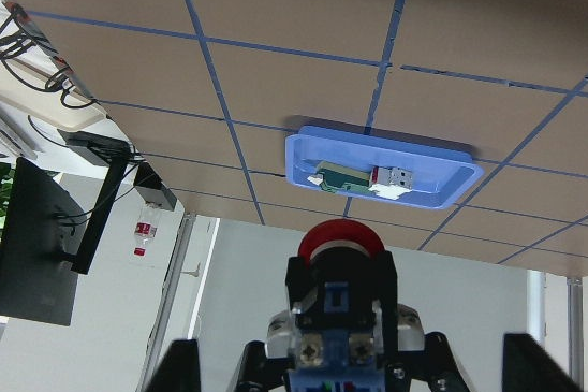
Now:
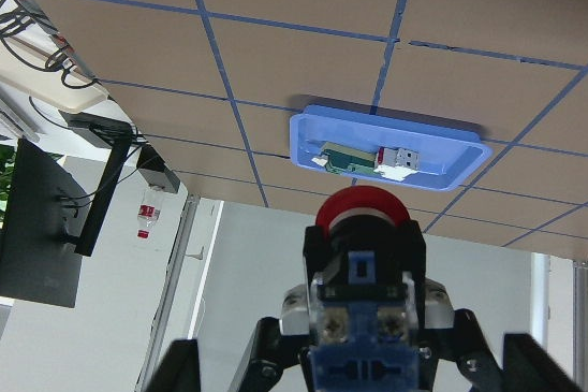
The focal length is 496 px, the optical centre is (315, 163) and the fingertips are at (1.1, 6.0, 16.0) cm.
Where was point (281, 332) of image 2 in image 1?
[266, 355]
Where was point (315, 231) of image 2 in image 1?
[297, 261]
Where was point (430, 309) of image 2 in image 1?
[403, 333]
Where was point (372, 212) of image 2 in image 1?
[350, 244]
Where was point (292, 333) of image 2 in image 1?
[276, 356]
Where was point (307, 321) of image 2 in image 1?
[287, 346]
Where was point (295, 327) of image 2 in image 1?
[279, 350]
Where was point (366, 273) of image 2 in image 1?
[340, 302]
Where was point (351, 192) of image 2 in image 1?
[331, 225]
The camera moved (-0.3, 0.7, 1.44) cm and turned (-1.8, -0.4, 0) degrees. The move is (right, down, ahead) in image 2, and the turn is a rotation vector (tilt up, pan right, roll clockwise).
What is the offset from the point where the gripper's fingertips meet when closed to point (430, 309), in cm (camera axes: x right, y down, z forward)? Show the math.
Match in image 1: (403, 333)
Lens distortion: small, but the parallax is too slight for a reliable depth
Depth by eye ≈ 18.9 cm
Right of the camera = (x − centre x) × depth ÷ focal length = (430 − 315) × 18.9 ÷ 496 = 4.4 cm
Down from the camera = (y − centre y) × depth ÷ focal length = (309 − 163) × 18.9 ÷ 496 = 5.6 cm
From the fingertips = (right, down, depth) − fingertips = (4.4, 5.6, 18.9) − (1.1, 6.0, 16.0) = (3.3, -0.4, 2.9) cm
Between the fingers? no
